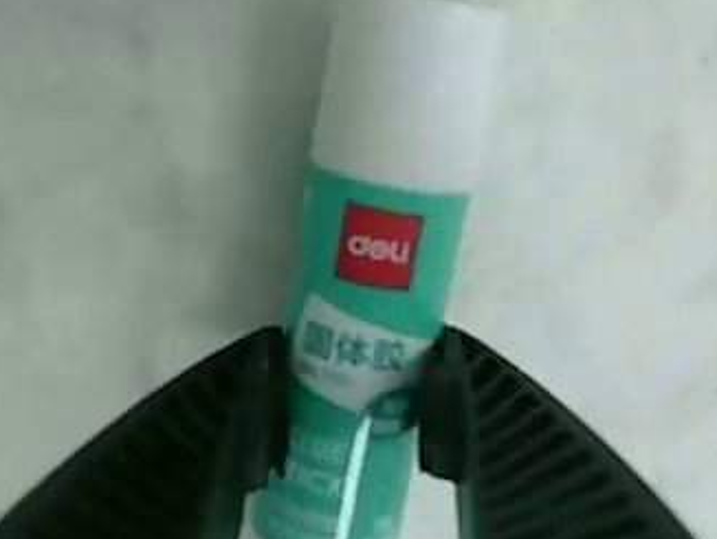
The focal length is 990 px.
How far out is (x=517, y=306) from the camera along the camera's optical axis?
6.24 inches

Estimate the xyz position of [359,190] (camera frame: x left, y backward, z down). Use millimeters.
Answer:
(0, -122, -10)

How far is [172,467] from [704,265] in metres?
0.09

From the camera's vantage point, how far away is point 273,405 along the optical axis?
0.13 metres

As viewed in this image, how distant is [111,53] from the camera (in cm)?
14.2

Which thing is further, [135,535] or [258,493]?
[258,493]

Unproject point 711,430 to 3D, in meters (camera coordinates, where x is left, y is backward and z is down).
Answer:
(-0.059, -0.165, 0.027)

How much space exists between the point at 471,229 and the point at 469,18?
0.146 feet

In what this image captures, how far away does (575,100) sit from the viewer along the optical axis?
0.15 metres

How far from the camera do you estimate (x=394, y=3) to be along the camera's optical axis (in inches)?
4.61

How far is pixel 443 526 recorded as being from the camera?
0.17 m

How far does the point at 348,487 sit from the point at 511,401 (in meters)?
0.03

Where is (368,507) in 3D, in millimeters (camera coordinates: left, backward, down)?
(-1, -134, 31)

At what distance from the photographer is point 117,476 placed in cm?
10.4

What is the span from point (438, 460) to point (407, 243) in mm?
27

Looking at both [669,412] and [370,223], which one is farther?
[669,412]

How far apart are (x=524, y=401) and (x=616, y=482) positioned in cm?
1.8

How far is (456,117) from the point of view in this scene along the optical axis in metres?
0.12

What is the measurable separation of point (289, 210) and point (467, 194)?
0.04 meters

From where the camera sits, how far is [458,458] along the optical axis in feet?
0.38
